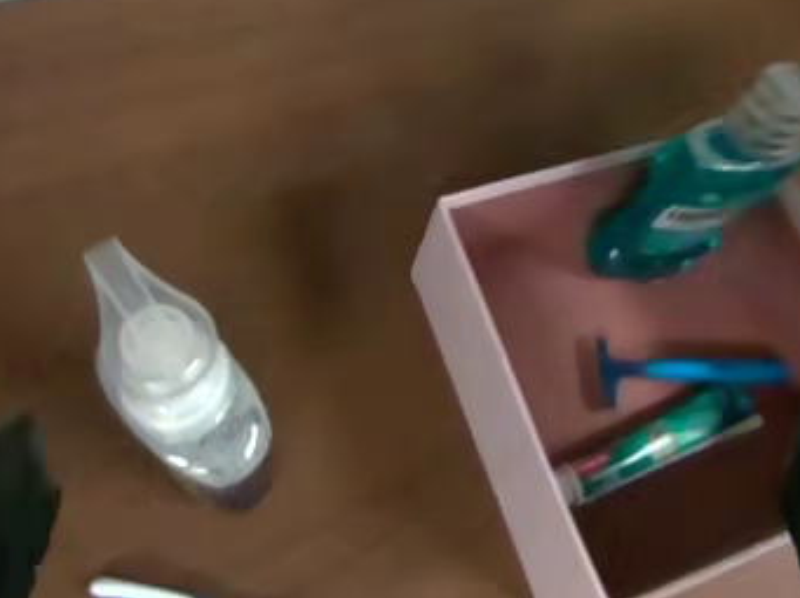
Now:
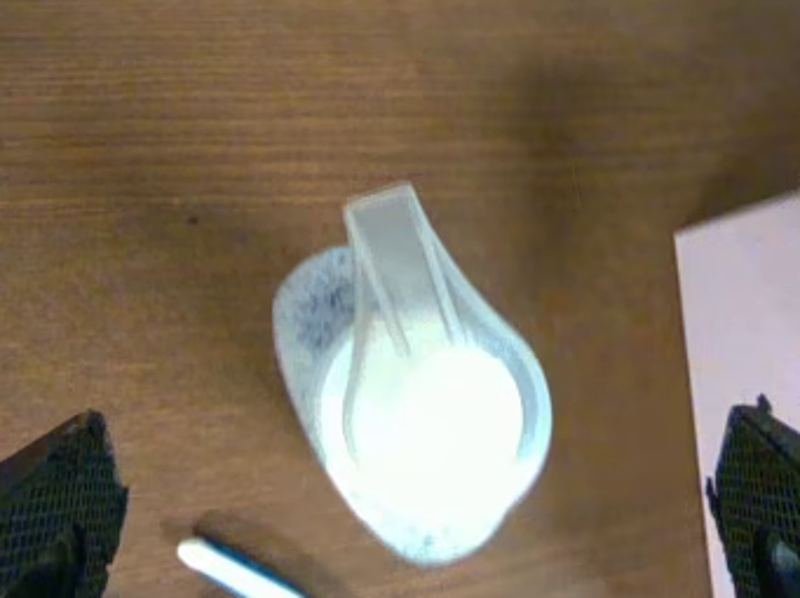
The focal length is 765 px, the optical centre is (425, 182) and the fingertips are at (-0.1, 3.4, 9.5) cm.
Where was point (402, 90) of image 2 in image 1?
[195, 232]
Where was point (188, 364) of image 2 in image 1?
[77, 463]
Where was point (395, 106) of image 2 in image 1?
[192, 245]
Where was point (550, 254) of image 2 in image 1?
[323, 311]
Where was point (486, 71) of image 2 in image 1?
[251, 205]
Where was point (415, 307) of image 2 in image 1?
[139, 305]
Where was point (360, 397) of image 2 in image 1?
[123, 359]
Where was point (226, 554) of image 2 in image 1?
[128, 583]
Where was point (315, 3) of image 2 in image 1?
[122, 191]
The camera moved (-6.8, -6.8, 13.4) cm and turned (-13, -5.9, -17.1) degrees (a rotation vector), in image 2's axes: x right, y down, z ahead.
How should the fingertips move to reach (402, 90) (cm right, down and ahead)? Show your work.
Same point in image 1: (195, 232)
Lens distortion: small
With the camera's turn undone = (195, 232) rotated by (13, 5.9, 17.1) degrees = (295, 2)
Shift in x = 295 - 402 = -107 px
Pixels from centre = 295 - 425 = -130 px
Depth = (focal length * move right - pixels from centre * move ahead) / shift = (765 * (-6.8) - (-130) * 13.4) / (-107) = (-5202 - (-1742)) / (-107) = -3460 / (-107) = 32.3 cm
Right of the camera = (x - centre x) * depth / focal length = (402 - 425) * 32.3 / 765 = -1.0 cm
Down from the camera = (y - centre y) * depth / focal length = (90 - 182) * 32.3 / 765 = -3.9 cm
Offset = (right, down, depth) - fingertips = (-1.0, -3.9, 32.3) - (-0.1, 3.4, 9.5) = (-0.9, -7.3, 22.8) cm
Between the fingers? no
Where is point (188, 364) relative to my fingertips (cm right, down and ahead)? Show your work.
Same point in image 1: (77, 463)
Lens distortion: small
With the camera's turn undone = (77, 463) rotated by (13, 5.9, 17.1) degrees = (142, 181)
Shift in y = 181 - 364 = -183 px
Pixels from centre = 181 - 182 = -1 px
Depth = (focal length * move down - pixels from centre * move ahead) / shift = (765 * (-6.8) - (-1) * 13.4) / (-183) = (-5202 - (-13.4)) / (-183) = -5188.6 / (-183) = 28.4 cm
Right of the camera = (x - centre x) * depth / focal length = (188 - 425) * 28.4 / 765 = -8.8 cm
Down from the camera = (y - centre y) * depth / focal length = (364 - 182) * 28.4 / 765 = 6.8 cm
Offset = (right, down, depth) - fingertips = (-8.8, 6.8, 28.4) - (-0.1, 3.4, 9.5) = (-8.7, 3.4, 18.9) cm
Between the fingers? no
